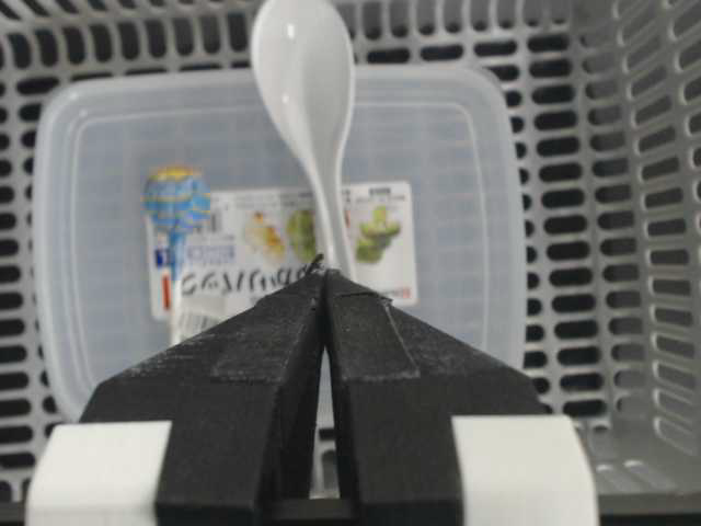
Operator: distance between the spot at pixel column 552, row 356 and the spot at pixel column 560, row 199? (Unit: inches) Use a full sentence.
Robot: The distance from the spot at pixel column 552, row 356 to the spot at pixel column 560, row 199 is 3.3 inches.
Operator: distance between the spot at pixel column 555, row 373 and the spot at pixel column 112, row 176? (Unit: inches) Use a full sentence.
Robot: The distance from the spot at pixel column 555, row 373 to the spot at pixel column 112, row 176 is 9.5 inches.
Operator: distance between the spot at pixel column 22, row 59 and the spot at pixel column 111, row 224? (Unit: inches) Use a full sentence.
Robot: The distance from the spot at pixel column 22, row 59 to the spot at pixel column 111, row 224 is 5.0 inches.
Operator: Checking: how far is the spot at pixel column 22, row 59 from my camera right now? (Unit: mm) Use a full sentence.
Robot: The distance from the camera to the spot at pixel column 22, row 59 is 363 millimetres.
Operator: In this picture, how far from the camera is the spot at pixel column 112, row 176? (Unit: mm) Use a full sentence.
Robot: From where the picture was taken, the spot at pixel column 112, row 176 is about 302 millimetres away.
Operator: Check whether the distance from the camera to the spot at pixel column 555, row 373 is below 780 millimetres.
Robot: Yes
